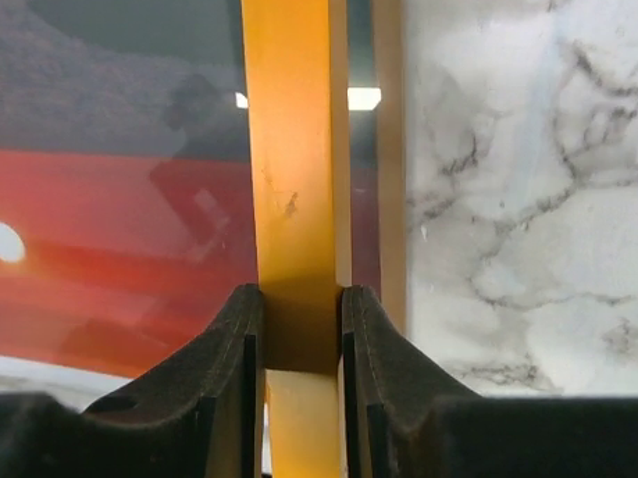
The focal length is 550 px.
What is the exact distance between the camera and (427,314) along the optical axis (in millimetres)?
230

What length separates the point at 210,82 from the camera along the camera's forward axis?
20.4cm

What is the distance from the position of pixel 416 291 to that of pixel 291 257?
106 millimetres

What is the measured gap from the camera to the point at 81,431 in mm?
42

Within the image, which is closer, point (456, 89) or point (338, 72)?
point (338, 72)

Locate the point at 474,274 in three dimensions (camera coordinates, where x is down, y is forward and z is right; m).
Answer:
(0.014, 0.214, 0.061)

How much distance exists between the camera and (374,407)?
0.071m

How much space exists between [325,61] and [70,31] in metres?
0.140

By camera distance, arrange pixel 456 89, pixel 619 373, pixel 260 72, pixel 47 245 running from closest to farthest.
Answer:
pixel 260 72 → pixel 456 89 → pixel 619 373 → pixel 47 245

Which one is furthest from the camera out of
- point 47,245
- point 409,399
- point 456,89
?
point 47,245

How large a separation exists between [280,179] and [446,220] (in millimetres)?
98

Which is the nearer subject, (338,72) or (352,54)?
(338,72)

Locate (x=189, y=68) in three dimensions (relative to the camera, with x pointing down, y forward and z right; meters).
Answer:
(-0.064, 0.203, -0.048)

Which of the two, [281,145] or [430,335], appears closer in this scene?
[281,145]

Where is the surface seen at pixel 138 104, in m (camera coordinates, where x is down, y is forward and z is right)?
(-0.053, 0.217, -0.072)

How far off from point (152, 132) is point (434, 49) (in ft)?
0.382

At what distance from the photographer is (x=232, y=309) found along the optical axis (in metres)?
0.123

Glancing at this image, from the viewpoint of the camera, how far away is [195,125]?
21.4cm

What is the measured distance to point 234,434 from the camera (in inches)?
3.54

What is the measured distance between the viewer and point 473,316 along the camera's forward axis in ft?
0.734

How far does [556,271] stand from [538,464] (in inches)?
7.41

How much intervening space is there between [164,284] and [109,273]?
0.031 meters

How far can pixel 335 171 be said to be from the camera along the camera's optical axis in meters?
0.128
